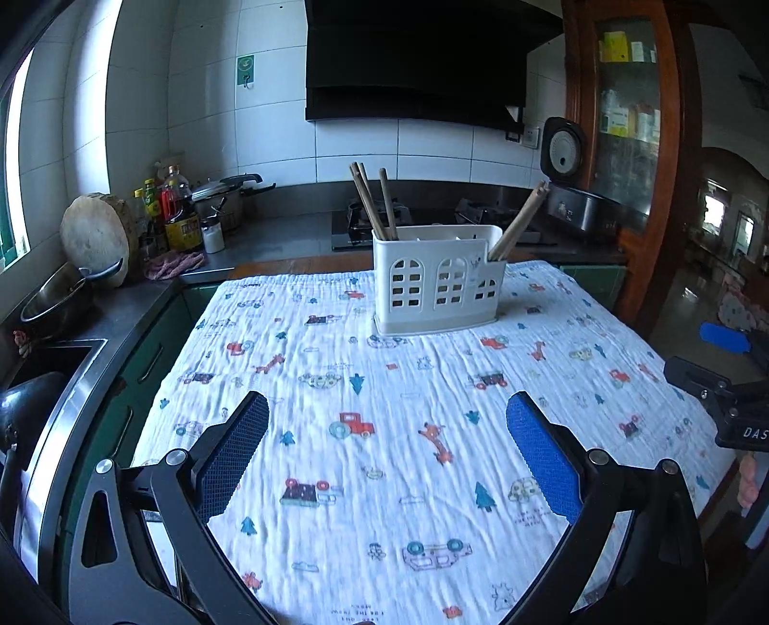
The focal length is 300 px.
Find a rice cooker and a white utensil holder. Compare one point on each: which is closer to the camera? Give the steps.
Rice cooker: pixel (589, 216), depth ≈ 89.0 cm
White utensil holder: pixel (436, 281), depth ≈ 39.5 cm
Comparison: 39.5 < 89.0
Closer: white utensil holder
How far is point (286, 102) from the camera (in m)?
0.90
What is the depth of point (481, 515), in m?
0.20
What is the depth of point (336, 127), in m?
1.00
